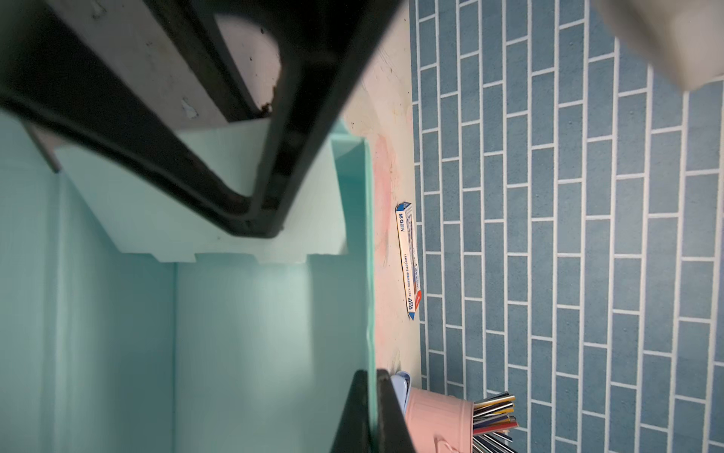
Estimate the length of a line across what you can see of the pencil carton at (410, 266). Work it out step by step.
Actual span ≈ 19.3 cm
Opposite edges: (403, 202), (416, 312)
Span in the image = √((416 − 403)² + (312 − 202)²) = 111 px
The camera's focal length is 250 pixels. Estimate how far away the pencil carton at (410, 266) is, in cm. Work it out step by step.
Depth = focal length × actual span ÷ span in the image = 250 × 19.3 ÷ 111 = 43.5 cm
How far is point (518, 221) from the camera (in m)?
0.504
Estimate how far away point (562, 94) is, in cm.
45.8
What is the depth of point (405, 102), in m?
0.489
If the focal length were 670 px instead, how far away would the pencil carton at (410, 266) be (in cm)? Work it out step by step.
Depth = focal length × actual span ÷ span in the image = 670 × 19.3 ÷ 111 = 116.5 cm
